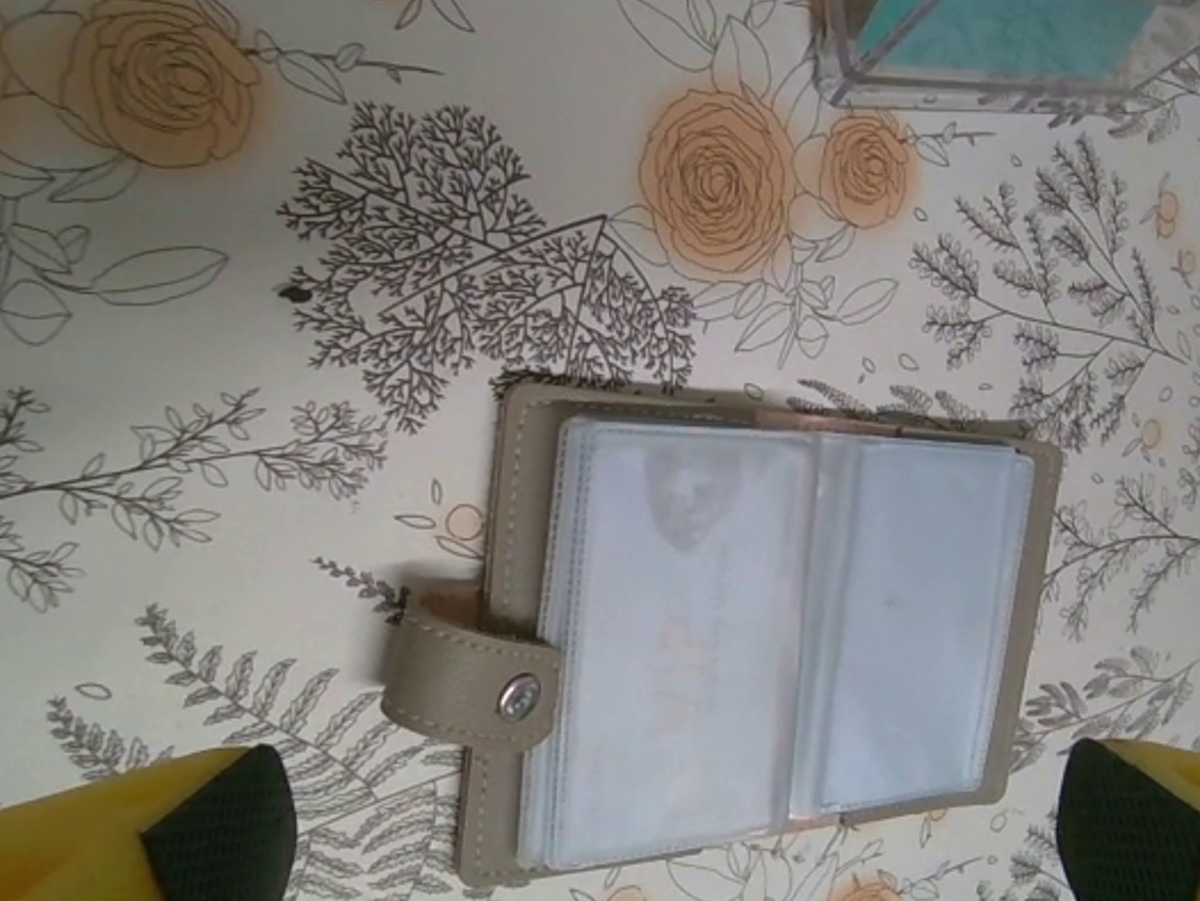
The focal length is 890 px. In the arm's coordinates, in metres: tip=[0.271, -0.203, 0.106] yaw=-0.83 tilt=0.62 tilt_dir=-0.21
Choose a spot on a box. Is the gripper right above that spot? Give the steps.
Box: at (879, 60)
Where the gripper would land: (449, 608)
Gap right in the image ~ 0.096 m
Gap up in the image ~ 0.108 m
Image right, in the arm's axes = (cos(yaw), sin(yaw)) = (cos(-0.83), sin(-0.83)) = (0.675, -0.738)
Image up, in the arm's axes = (-sin(yaw), cos(yaw)) = (0.738, 0.675)
Move = gap right * image right + gap up * image up = 0.096 * (0.675, -0.738) + 0.108 * (0.738, 0.675) = (0.145, 0.002) m
Goal = tip + move = (0.271, -0.203) + (0.145, 0.002) = (0.416, -0.201) m
Length of the move = sqrt(0.145**2 + 0.002**2) = 0.145 m
Lined up (within 0.02 m)? 0.145 >= 0.02, so no
